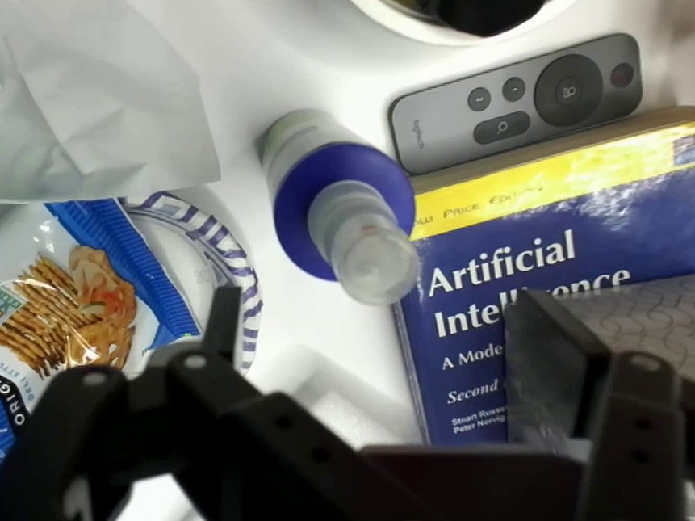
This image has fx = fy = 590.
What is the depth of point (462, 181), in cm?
30.4
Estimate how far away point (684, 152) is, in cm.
30.1
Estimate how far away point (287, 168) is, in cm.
21.0
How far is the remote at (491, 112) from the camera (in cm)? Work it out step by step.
Physical size ~ 14.2 cm
Endpoints: (393, 141), (642, 68)
Size in the image = sqrt((642 - 393)**2 + (141 - 68)**2) = 259 px
Depth = focal length * physical size / size in the image = 590 * 14.2 / 259 = 32.3 cm
